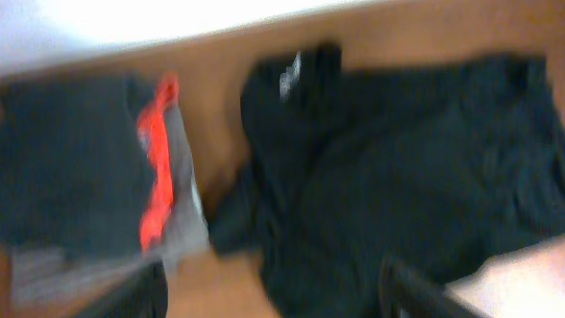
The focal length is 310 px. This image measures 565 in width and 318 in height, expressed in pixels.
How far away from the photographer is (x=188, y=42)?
54.9 centimetres

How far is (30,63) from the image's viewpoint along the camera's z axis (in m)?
0.51

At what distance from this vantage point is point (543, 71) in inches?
21.96

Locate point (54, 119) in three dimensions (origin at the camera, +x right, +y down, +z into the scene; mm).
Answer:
(-293, -51, 392)

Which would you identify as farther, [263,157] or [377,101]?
[377,101]

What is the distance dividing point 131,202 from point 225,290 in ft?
0.61

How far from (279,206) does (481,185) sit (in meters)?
0.32

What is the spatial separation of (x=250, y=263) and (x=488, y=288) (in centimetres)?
35.7

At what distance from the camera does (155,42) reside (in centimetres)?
54.3

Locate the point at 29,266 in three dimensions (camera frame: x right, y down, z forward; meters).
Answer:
(-0.344, 0.146, 0.410)

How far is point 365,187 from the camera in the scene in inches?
19.12

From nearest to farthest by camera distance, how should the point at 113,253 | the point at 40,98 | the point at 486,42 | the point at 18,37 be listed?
the point at 113,253 → the point at 40,98 → the point at 18,37 → the point at 486,42

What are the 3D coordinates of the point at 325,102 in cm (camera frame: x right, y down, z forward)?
(7.2, -9.5, 52.9)

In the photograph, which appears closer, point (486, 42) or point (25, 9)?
point (25, 9)

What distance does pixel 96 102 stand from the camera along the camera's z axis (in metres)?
0.41

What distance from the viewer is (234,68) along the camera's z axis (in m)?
0.54

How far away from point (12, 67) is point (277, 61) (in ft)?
1.46

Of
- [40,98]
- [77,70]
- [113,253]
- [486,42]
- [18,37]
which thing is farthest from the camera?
[486,42]

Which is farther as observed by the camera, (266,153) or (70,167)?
(266,153)

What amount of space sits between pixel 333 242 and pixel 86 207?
1.074ft

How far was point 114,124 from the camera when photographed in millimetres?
401

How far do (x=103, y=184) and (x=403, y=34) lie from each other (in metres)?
0.55

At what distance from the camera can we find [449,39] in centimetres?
57.5
